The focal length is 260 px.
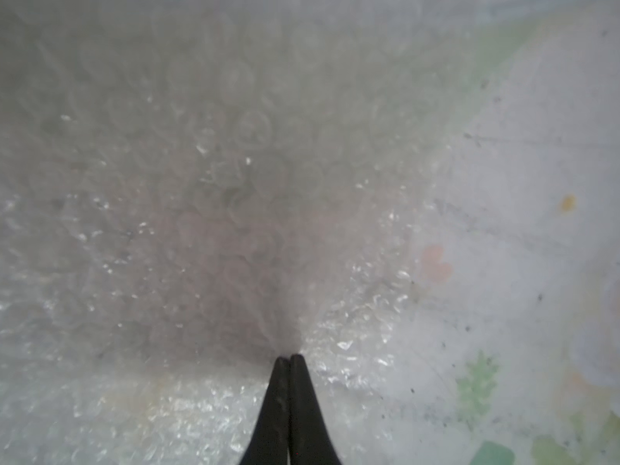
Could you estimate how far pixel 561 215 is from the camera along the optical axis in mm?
102

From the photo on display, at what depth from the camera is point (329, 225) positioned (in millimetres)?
87

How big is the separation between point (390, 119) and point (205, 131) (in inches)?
2.22

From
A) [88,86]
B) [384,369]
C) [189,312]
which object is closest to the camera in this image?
[88,86]

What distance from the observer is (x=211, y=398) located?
0.309 feet

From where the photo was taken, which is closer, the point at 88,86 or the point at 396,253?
the point at 88,86

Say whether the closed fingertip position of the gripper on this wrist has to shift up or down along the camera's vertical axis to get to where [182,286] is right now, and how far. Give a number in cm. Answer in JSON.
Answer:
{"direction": "up", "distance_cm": 3.2}

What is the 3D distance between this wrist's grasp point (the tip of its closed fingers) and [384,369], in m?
0.037

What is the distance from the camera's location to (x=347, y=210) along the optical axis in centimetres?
8.7

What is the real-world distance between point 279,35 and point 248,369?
101mm

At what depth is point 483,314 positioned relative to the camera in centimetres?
10.9

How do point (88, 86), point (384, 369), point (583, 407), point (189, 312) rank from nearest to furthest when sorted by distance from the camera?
point (88, 86)
point (189, 312)
point (384, 369)
point (583, 407)

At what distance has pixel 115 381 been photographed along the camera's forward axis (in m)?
0.086

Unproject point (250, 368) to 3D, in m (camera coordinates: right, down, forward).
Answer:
(-0.022, 0.046, 0.094)

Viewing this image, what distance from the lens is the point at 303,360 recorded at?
0.093 metres

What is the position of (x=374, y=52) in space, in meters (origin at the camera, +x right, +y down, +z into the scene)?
(0.019, -0.049, 0.076)

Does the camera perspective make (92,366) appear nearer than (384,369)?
Yes

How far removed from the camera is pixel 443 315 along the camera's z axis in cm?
10.6

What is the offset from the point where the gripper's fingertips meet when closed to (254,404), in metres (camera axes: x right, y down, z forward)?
(-0.015, 0.012, 0.002)

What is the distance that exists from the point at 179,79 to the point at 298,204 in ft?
0.154

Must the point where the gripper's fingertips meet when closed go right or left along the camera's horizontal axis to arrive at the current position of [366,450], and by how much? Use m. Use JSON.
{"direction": "right", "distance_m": 0.031}

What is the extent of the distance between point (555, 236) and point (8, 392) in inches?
7.84

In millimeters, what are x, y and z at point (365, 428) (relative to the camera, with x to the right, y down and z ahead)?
(23, 77, 113)

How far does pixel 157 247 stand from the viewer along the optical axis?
78 mm

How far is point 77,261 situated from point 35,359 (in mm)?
36

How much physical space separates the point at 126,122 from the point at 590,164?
0.153 meters

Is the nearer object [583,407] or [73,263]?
[73,263]
